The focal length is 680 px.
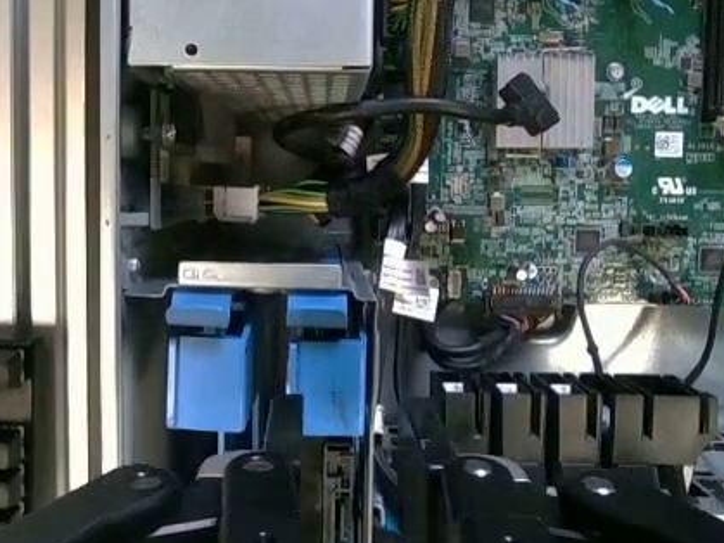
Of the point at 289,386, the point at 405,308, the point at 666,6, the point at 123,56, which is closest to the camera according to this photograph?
the point at 123,56

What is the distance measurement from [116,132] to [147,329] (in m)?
0.06

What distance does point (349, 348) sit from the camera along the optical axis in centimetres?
18.8

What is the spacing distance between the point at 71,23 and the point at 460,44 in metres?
0.19

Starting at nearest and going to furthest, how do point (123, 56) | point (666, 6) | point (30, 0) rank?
1. point (123, 56)
2. point (666, 6)
3. point (30, 0)

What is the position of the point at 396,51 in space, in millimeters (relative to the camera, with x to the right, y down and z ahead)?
(15, -99, 303)

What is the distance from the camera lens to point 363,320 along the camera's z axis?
191 mm

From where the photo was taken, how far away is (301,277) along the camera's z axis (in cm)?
18.5

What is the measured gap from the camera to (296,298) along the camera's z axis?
0.19m

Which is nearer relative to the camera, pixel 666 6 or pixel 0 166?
pixel 666 6

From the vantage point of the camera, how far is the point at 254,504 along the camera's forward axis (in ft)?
0.32

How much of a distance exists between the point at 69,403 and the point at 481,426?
212 mm

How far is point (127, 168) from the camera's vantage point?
0.18 m

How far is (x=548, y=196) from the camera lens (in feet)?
1.07

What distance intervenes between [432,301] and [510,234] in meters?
0.08

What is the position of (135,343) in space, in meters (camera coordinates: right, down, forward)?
(-0.061, 0.020, 0.181)

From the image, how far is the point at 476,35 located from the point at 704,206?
13.4 cm

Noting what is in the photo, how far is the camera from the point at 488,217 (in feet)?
1.07

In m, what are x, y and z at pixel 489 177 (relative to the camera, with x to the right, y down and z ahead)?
(0.060, -0.045, 0.325)

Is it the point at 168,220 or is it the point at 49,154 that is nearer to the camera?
the point at 168,220

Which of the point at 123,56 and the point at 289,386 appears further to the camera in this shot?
the point at 289,386

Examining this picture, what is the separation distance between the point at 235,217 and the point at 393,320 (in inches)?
3.04

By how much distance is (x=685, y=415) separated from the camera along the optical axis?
262 millimetres
